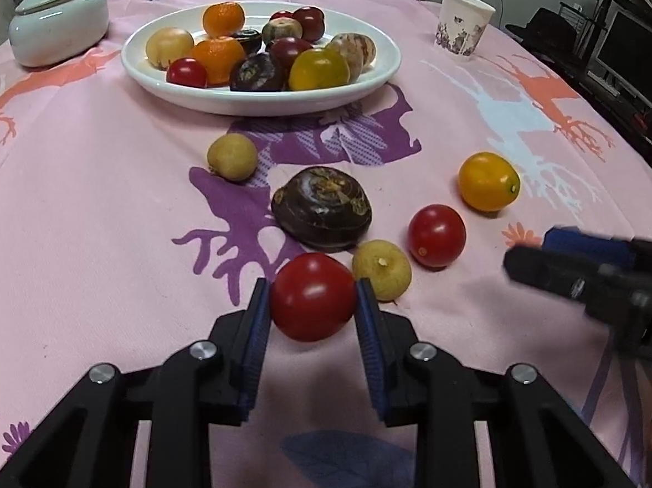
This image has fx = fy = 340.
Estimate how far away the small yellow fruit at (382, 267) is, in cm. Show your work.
Real span ≈ 2.8 cm
Edge pixels: (359, 245), (405, 290)
Span in pixels = sqrt((405 - 359)^2 + (290 - 245)^2) = 64 px
Depth = focal length * real span / span in pixels = 340 * 2.8 / 64 = 14.9 cm
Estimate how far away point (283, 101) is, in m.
0.20
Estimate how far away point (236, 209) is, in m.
0.18
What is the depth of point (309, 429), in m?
0.11
